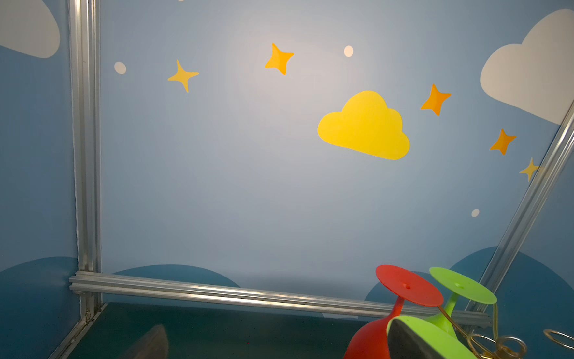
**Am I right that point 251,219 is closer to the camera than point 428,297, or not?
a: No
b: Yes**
a: No

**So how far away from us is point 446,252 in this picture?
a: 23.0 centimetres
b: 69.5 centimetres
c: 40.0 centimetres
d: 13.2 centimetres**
b: 69.5 centimetres

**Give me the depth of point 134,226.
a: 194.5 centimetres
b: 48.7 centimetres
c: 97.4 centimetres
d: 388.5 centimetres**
b: 48.7 centimetres

